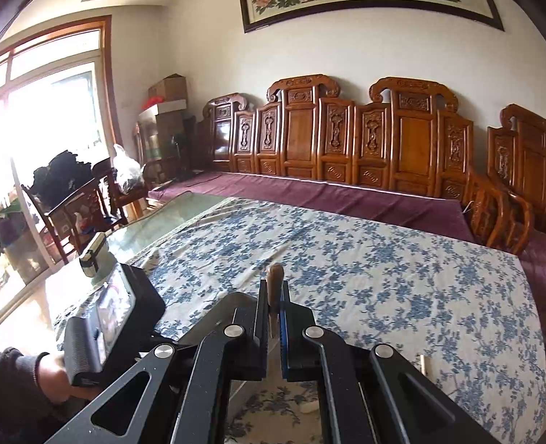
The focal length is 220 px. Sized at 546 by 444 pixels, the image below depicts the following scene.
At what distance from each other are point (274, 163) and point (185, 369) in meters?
1.50

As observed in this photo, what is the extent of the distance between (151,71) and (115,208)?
5.367 ft

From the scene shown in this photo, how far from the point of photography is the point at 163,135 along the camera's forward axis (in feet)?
5.61

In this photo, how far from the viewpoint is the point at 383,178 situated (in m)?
1.11

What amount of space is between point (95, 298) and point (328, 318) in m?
0.56

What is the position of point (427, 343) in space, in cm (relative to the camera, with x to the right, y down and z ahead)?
(24.8, 19.1, 25.4)

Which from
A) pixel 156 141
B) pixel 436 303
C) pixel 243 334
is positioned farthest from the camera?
pixel 156 141

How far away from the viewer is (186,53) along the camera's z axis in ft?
5.28

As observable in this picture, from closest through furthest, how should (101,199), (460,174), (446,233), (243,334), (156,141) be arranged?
(243,334), (446,233), (460,174), (101,199), (156,141)

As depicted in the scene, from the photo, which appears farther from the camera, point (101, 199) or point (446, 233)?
point (101, 199)

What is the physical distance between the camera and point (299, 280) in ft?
1.44

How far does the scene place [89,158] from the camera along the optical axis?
2423 millimetres

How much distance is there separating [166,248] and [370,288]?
548 mm

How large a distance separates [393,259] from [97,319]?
53.2 centimetres

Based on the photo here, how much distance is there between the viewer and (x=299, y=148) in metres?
1.36

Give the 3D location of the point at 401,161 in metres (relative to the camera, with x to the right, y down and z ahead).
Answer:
(0.688, -0.332, 1.029)

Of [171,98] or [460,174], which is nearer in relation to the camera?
[460,174]

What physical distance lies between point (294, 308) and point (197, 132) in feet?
6.94

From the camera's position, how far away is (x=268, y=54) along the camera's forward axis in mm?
1267

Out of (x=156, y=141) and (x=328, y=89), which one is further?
(x=156, y=141)

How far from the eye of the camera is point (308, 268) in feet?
1.53

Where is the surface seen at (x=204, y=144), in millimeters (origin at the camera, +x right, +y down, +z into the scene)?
(-614, -700, 1860)

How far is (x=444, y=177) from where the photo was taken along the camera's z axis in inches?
35.43
